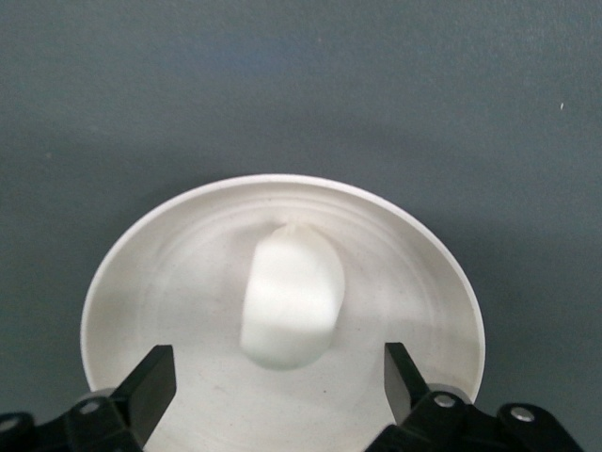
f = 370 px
Distance the end effector must still advance to come level with the small off-white bun located at (292, 300)? Roughly is fine.

That'd be 22 mm.

What left-right shift would put the TCP in line with the small off-white bun located at (292, 300)? Roughly is fine.

4 mm right, roughly.

Homework: in the wrist camera image, how far above or below the gripper axis is the small off-white bun located at (292, 300)? Roughly is fine.

About 25 mm up.

